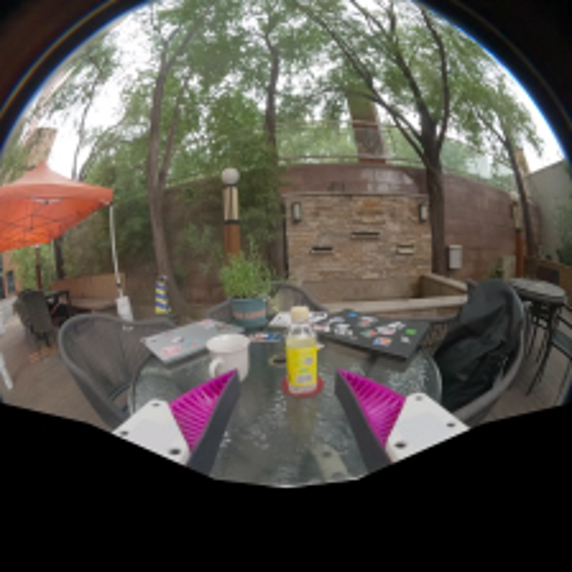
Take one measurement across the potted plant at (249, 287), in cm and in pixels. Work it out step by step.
Real size ≈ 16.8 cm
Edges: (223, 287), (269, 287)
Size in pixels = 269 − 223 = 46 px
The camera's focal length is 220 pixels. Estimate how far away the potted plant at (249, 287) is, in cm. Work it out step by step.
Distance = focal length × real size / size in pixels = 220 × 16.8 / 46 = 80.3 cm
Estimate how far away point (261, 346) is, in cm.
65.3
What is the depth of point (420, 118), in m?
2.362
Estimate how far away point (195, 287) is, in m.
3.278
